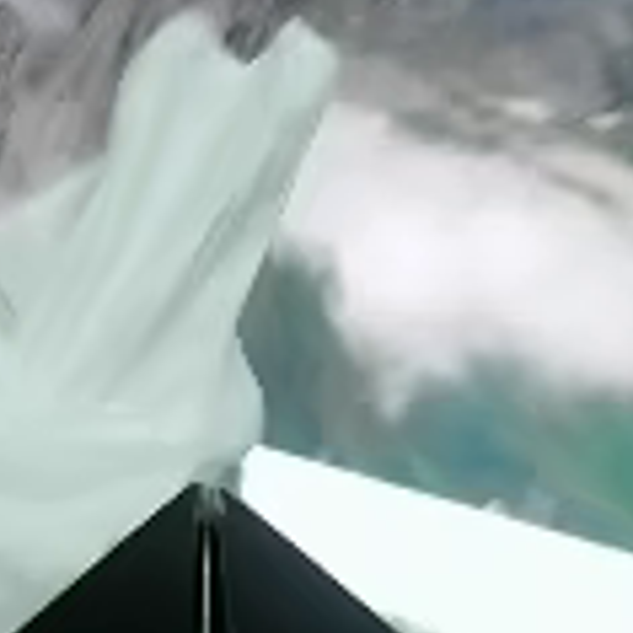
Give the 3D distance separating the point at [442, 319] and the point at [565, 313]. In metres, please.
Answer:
0.059 m
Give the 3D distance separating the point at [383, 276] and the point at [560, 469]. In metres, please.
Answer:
0.122 m
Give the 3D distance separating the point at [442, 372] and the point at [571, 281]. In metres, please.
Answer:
0.084 m
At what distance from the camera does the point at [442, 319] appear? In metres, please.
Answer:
0.583 m
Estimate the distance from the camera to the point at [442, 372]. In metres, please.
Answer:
0.567 m
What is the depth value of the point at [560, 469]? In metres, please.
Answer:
0.547 m
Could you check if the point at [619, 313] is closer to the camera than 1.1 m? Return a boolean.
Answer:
True
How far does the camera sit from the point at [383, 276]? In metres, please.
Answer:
0.592 m
